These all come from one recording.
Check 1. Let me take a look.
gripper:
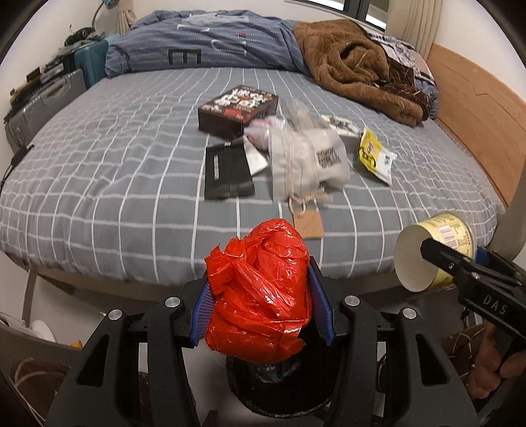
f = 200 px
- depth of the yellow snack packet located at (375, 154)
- 31.5 cm
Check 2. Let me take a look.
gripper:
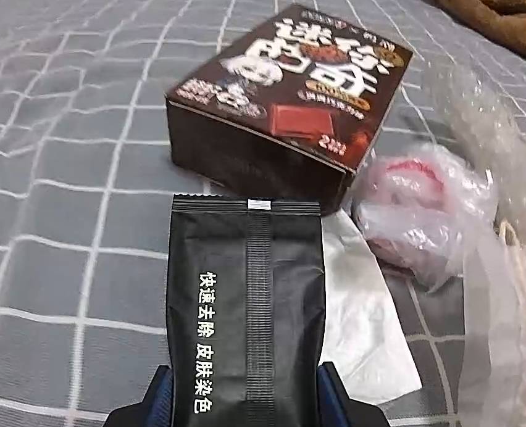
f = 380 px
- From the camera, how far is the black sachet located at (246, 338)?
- 12.0 cm
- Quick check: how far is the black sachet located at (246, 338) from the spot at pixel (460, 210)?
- 9.7 cm
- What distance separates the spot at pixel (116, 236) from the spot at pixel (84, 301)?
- 3.5 cm
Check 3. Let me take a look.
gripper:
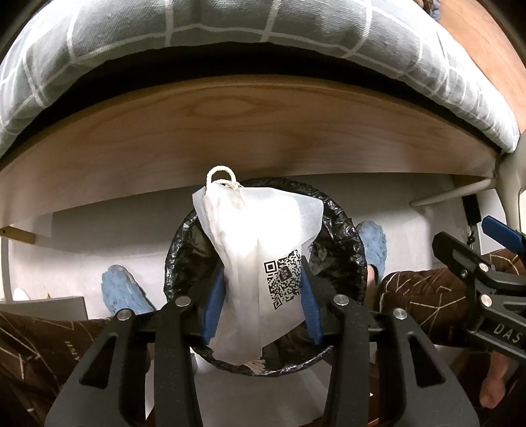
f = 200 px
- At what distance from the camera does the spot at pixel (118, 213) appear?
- 46.8 cm
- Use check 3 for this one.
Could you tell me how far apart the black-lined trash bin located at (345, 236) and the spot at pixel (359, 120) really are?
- 16.3 cm
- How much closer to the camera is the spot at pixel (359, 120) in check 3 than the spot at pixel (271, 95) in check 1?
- 19.3 cm
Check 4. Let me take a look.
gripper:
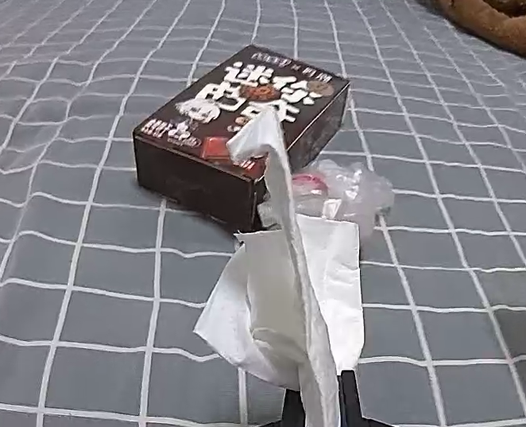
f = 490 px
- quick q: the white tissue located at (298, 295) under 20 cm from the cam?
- yep
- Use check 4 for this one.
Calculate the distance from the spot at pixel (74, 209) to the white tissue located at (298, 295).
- 22.3 cm
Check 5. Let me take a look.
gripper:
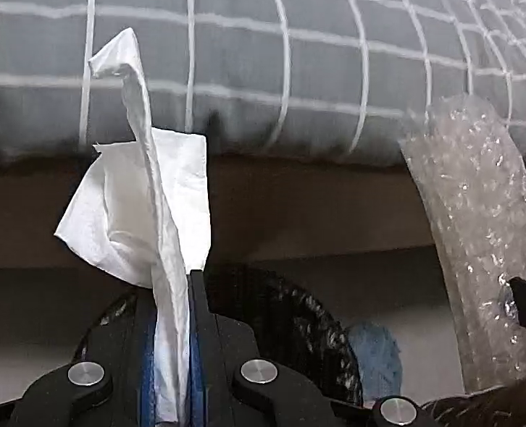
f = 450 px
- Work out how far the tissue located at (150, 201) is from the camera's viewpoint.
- 12.6 cm
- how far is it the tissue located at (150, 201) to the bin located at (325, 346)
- 34.8 cm
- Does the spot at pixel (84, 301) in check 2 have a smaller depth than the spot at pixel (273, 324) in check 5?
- yep
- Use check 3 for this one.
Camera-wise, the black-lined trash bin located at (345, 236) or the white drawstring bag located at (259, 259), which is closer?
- the white drawstring bag
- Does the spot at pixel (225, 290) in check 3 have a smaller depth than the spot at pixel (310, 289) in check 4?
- yep
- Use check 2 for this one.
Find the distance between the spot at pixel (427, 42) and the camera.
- 40.3 cm
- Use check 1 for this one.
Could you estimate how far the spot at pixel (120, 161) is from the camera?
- 25.3 cm
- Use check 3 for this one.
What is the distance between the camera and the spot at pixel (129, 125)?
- 12.4 cm
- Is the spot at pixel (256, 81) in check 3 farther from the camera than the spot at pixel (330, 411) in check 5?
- yep
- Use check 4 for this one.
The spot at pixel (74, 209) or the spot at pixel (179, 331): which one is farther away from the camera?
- the spot at pixel (74, 209)
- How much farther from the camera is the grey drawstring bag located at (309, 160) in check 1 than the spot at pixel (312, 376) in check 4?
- 12.9 cm
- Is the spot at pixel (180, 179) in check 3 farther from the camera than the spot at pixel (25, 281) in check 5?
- nope
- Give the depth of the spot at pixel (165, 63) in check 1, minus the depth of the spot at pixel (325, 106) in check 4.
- 30.0 cm
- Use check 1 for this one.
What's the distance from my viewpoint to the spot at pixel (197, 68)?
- 67.8 cm
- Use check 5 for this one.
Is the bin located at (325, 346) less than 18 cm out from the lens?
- nope
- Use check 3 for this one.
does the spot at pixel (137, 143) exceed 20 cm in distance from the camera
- nope
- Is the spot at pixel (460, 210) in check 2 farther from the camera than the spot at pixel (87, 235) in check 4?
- nope
